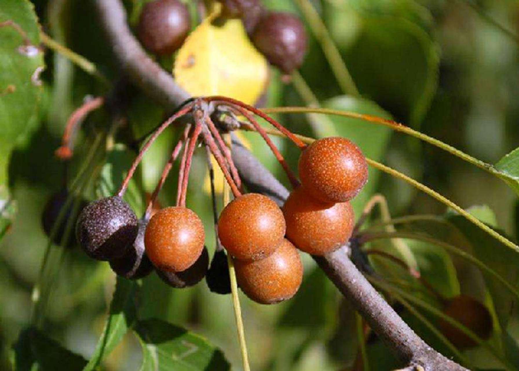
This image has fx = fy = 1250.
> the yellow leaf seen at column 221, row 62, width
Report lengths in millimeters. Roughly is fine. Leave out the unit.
18
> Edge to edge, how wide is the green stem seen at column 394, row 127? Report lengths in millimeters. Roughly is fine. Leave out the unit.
1
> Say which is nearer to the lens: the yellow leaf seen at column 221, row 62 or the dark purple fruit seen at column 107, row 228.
dark purple fruit
